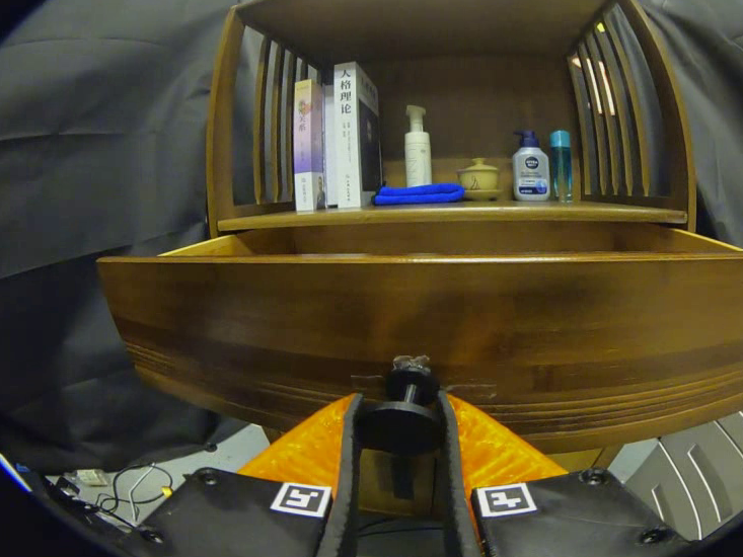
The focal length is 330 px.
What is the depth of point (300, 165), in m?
0.452
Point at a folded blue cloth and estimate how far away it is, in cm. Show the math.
Pixel: (420, 192)
Edges: (375, 197), (465, 191)
Span in the image = √((465 − 375)² + (197 − 191)²) = 90 px
Real span ≈ 13.6 cm
Depth = focal length × real span / span in the image = 330 × 13.6 / 90 = 49.9 cm
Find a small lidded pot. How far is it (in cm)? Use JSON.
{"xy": [477, 178], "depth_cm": 52.6}
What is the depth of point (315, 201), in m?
0.474
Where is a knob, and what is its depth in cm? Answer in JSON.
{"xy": [404, 413], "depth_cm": 11.7}
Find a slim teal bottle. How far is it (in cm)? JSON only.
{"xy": [559, 166], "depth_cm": 50.3}
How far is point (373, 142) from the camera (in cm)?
54.0
